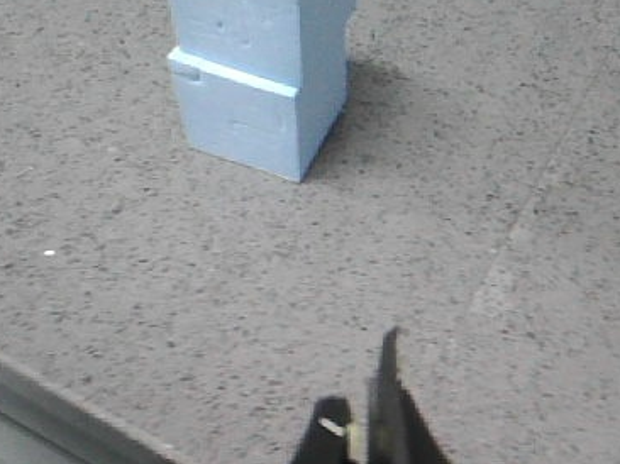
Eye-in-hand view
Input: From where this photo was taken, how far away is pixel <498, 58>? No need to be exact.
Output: 45 centimetres.
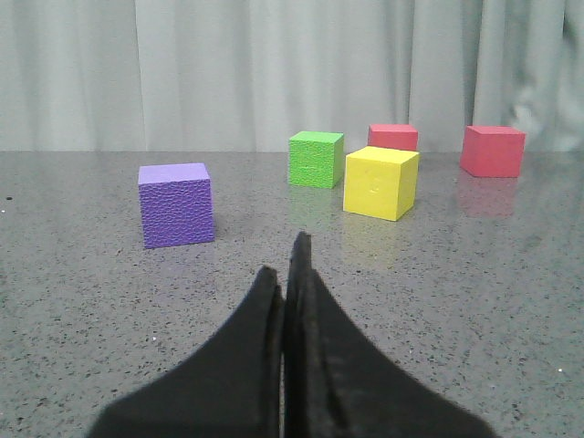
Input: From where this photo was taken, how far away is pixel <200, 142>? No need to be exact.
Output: 75 centimetres.
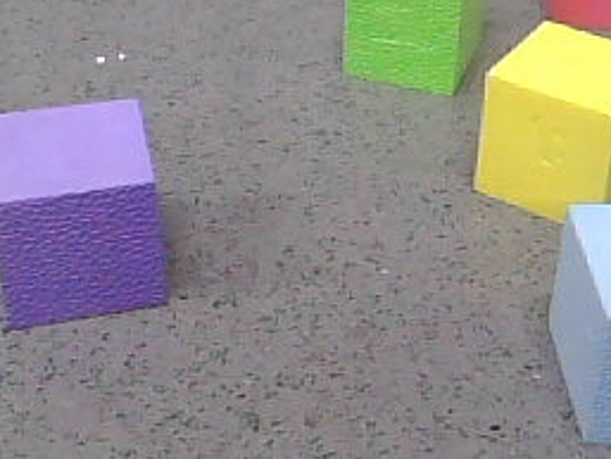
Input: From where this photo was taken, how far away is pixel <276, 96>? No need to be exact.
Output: 58 centimetres.
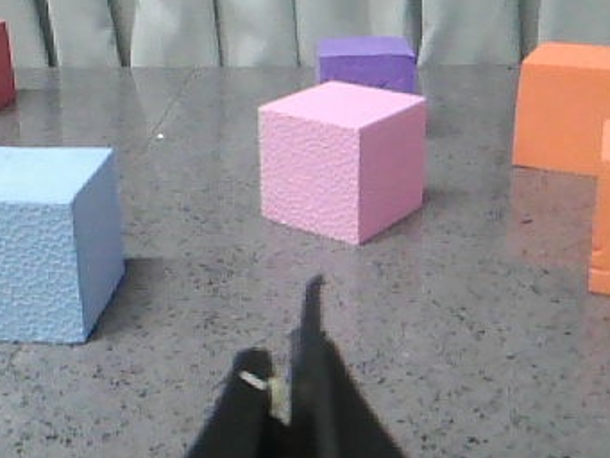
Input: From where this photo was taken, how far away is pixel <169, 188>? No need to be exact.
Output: 50 centimetres.
